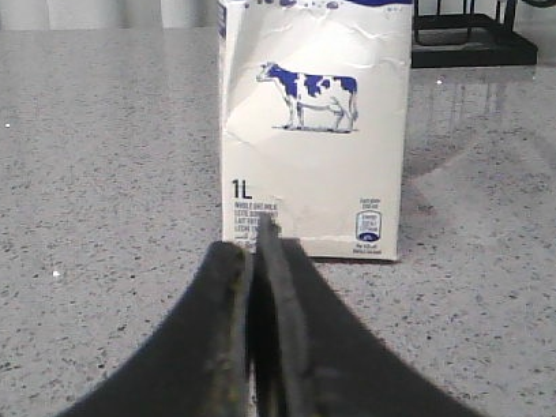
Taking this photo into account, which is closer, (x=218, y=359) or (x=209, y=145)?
(x=218, y=359)

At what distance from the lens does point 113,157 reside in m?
0.40

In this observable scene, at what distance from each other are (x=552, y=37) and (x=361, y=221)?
0.44 metres

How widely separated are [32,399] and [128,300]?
0.187ft

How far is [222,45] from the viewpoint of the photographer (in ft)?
0.84

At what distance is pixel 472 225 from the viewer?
0.33 meters

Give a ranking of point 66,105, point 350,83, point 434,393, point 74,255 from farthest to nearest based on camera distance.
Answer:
point 66,105
point 74,255
point 350,83
point 434,393

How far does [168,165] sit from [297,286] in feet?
1.00

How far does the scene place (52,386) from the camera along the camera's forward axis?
233 millimetres

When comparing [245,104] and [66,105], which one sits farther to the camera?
[66,105]

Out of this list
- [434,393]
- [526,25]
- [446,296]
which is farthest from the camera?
[526,25]

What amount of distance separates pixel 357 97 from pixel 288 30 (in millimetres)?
37

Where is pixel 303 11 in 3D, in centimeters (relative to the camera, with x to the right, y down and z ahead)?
(1.0, -7.4, 24.6)

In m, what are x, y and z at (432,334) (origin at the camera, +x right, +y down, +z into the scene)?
(0.057, 0.046, 0.257)

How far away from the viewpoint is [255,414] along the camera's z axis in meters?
0.22

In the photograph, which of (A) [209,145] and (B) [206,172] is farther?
(A) [209,145]

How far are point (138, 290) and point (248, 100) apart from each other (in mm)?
91

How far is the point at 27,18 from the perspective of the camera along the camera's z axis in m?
0.68

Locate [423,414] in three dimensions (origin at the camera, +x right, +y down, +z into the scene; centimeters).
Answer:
(1.3, 1.9, 6.5)

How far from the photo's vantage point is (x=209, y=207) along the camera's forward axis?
0.34 meters

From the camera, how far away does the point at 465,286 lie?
0.931ft

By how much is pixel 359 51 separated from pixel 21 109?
0.31 m

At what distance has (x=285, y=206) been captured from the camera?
28.0 centimetres
